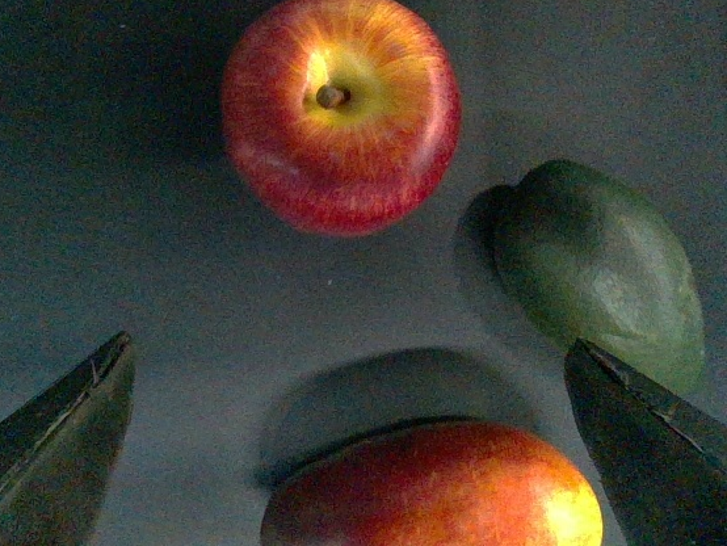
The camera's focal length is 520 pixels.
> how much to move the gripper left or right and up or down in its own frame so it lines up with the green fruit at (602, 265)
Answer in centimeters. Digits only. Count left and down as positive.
[-9.1, 2.6]
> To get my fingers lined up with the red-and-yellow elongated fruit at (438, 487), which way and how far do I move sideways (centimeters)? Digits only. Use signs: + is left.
-3.6
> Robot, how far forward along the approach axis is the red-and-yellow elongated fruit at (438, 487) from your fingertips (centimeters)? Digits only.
3.3
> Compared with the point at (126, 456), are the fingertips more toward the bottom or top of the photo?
top
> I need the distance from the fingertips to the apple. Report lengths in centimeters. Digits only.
8.2
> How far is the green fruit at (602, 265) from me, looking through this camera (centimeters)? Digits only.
17.5
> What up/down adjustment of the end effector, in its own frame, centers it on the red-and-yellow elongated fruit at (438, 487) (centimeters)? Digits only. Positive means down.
9.1
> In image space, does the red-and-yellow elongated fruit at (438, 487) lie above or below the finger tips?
below
